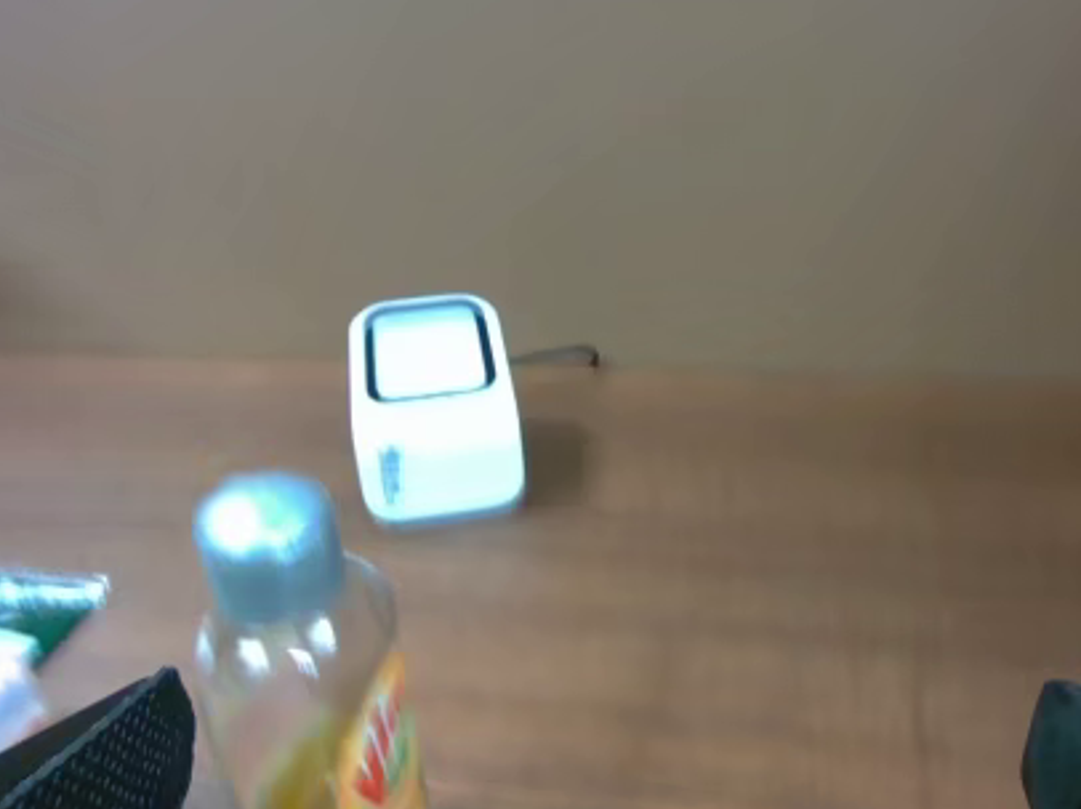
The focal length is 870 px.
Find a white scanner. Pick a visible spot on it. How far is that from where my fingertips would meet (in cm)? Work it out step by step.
Where the fingertips would meet: pixel (607, 722), depth ~ 9.5 cm
White scanner: pixel (437, 429), depth ~ 46.2 cm
Ahead = object depth - fingertip depth = 46.2 - 9.5 = 36.7 cm
Right of the fingertips ~ -9.1 cm
Down from the fingertips ~ -2.2 cm
Total distance = sqrt(ahead**2 + right**2 + down**2) = sqrt(36.7**2 + (-9.1)**2 + (-2.2)**2) = 37.9 cm
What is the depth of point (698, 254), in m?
0.60
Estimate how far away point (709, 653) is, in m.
0.38
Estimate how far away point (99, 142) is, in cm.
62.9
